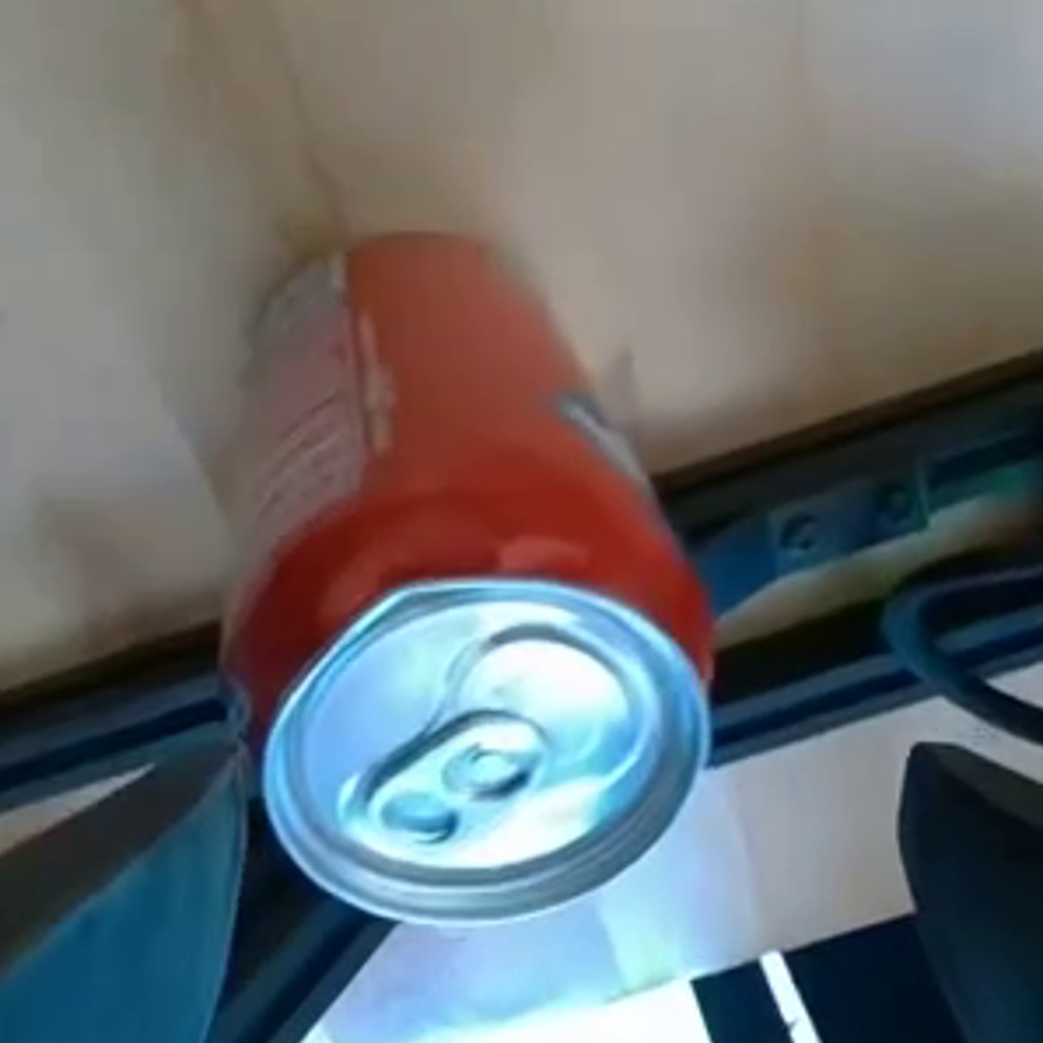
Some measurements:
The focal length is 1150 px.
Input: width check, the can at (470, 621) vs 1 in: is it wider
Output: Yep.
